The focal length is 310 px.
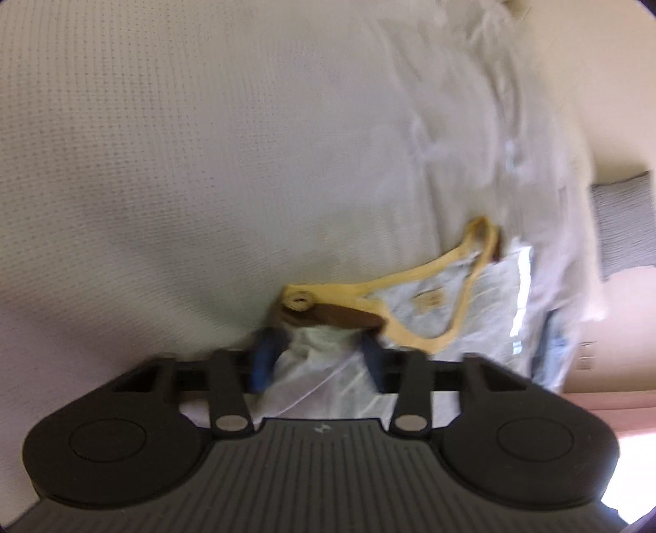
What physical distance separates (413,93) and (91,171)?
0.866 feet

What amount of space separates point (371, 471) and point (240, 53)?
0.173 meters

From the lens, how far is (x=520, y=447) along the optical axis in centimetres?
4.5

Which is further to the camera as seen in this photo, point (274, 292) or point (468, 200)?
point (468, 200)

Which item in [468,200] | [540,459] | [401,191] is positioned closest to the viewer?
[540,459]

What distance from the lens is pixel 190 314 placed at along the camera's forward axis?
0.104 m

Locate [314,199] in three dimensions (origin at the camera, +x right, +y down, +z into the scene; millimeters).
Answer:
(-5, -31, 150)

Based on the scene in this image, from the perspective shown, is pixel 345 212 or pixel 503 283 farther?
pixel 503 283

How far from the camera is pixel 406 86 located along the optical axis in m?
0.235

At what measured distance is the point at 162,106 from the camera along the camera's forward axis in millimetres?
98

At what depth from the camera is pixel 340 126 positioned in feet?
0.554

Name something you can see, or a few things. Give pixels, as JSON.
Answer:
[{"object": "grey cushion", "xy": [622, 221]}]

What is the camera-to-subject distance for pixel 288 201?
14.0cm

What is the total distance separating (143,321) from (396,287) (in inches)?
5.90

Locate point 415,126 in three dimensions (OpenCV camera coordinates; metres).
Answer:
(0.080, -0.117, 0.236)

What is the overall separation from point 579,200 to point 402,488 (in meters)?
1.371

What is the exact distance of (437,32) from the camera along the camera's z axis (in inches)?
12.93

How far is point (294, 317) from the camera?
12.8 centimetres
